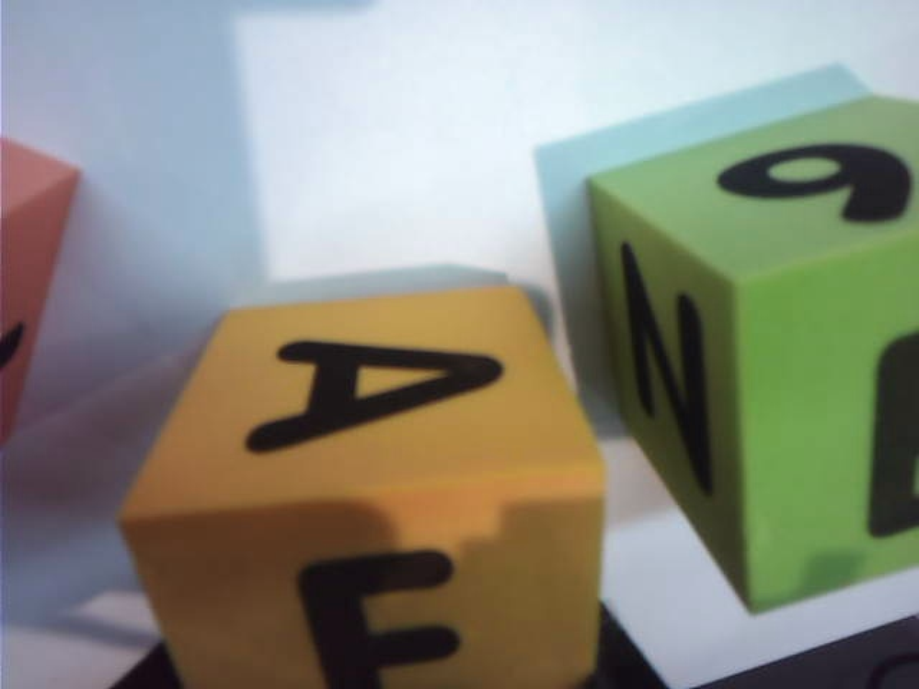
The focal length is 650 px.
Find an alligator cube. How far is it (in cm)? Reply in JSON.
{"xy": [375, 474], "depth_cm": 7.0}
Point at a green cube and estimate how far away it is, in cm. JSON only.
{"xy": [776, 361], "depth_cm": 6.9}
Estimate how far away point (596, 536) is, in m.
0.074
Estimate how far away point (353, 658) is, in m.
0.078
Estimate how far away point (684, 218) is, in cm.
8.2
